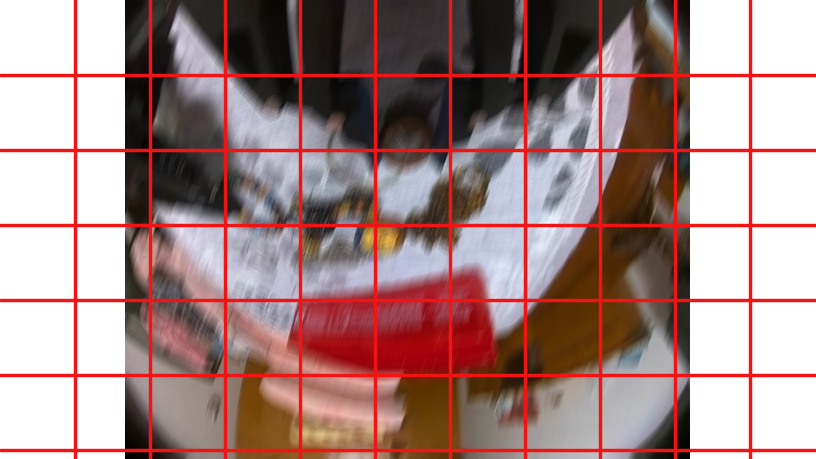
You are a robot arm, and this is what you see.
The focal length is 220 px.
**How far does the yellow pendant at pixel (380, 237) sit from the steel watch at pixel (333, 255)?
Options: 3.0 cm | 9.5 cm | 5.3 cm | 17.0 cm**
5.3 cm

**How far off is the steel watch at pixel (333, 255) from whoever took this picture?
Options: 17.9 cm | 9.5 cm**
17.9 cm

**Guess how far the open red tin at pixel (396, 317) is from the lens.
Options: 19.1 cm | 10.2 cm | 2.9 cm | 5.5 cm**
19.1 cm

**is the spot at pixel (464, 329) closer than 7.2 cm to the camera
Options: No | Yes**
No

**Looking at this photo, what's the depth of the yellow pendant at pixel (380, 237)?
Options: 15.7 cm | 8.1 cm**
15.7 cm

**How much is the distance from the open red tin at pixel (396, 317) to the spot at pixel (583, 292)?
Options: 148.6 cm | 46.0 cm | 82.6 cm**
148.6 cm

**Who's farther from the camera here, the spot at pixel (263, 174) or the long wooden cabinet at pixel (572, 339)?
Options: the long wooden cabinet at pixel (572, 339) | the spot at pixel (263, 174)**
the long wooden cabinet at pixel (572, 339)

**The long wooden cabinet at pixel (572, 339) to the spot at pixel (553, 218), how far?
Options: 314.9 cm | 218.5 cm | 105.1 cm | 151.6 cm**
151.6 cm

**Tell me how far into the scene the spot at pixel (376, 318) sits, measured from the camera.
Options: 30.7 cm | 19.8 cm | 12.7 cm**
19.8 cm

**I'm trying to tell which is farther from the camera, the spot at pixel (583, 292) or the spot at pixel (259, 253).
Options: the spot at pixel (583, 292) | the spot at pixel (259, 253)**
the spot at pixel (583, 292)

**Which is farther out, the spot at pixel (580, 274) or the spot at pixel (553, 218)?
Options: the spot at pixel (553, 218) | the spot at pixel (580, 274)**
the spot at pixel (580, 274)

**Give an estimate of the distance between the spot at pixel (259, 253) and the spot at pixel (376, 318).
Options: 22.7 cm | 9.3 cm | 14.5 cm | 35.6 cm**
14.5 cm

